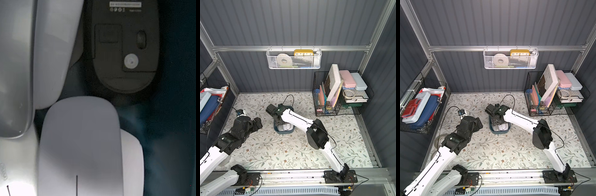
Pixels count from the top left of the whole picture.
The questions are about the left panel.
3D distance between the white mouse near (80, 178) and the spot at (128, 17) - 108 millimetres
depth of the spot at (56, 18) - 139 millimetres
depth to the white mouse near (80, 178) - 127 millimetres
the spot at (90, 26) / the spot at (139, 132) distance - 93 millimetres
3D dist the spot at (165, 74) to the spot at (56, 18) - 87 millimetres
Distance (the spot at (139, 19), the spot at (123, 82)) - 43 millimetres
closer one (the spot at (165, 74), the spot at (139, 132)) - the spot at (165, 74)
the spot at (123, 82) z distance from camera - 149 millimetres
